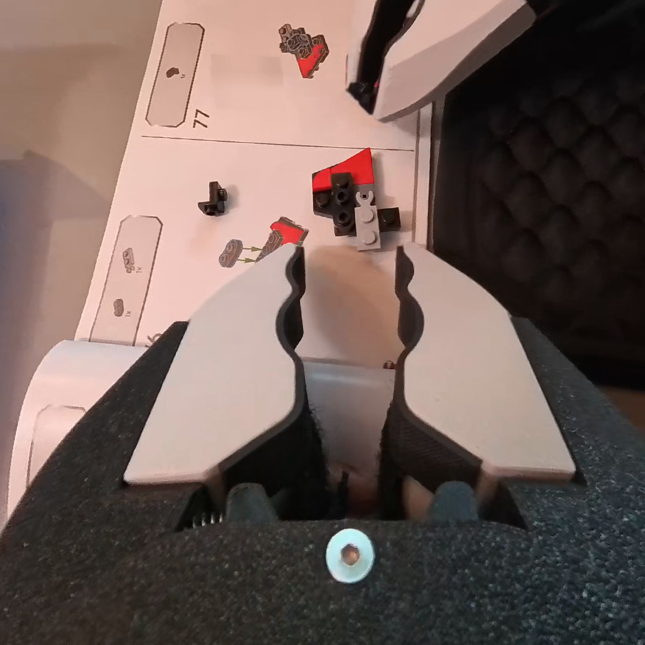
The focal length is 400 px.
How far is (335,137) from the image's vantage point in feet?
0.523

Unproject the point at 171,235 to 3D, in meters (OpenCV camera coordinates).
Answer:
(-0.059, -0.036, 0.160)

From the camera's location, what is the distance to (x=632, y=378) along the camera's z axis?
0.129m

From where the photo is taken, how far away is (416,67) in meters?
0.112

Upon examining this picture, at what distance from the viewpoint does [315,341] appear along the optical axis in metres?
0.149

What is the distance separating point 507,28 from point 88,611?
0.467ft

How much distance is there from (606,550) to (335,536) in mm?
36

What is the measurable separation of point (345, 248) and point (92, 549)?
116 mm

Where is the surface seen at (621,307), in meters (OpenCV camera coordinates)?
(0.097, -0.006, 0.124)

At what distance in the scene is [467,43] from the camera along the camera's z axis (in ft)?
0.329

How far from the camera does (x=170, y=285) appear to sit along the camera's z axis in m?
0.158

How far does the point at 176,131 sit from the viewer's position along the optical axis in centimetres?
16.7

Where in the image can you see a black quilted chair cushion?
(625, 211)

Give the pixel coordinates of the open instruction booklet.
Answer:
[255, 86]

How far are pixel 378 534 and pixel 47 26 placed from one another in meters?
0.250

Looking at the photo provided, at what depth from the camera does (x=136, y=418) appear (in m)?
0.077
